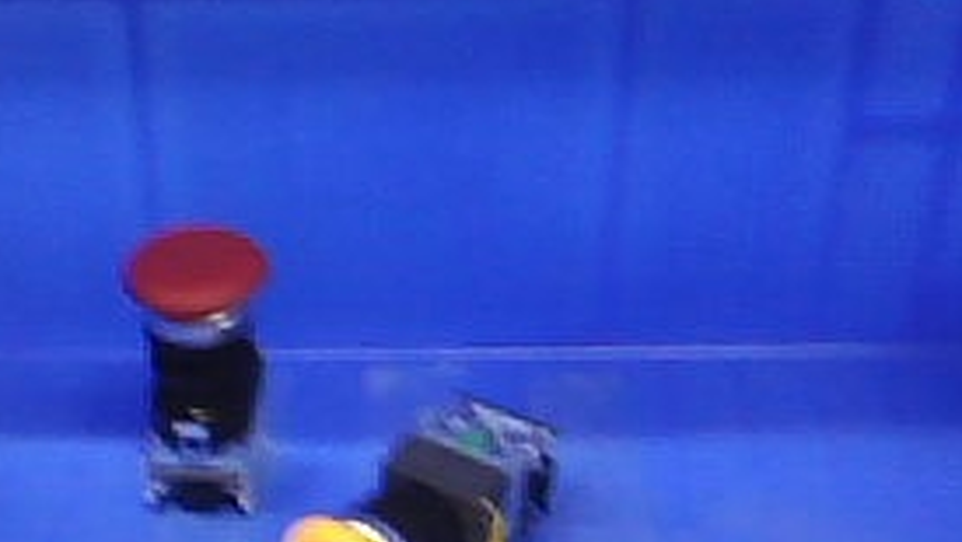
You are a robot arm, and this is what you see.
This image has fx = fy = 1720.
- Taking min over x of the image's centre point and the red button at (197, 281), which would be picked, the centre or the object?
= the object
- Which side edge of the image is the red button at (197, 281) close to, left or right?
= left
